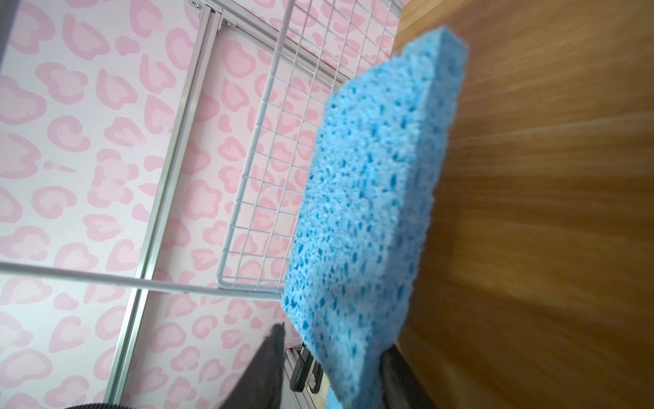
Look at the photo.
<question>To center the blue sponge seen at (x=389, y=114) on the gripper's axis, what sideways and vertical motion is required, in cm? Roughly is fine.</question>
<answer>2 cm right, 8 cm up</answer>
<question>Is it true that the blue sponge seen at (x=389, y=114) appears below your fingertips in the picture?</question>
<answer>no</answer>
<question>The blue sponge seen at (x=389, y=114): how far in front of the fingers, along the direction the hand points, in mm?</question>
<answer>25 mm</answer>
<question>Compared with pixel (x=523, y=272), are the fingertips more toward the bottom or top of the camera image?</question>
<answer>bottom</answer>
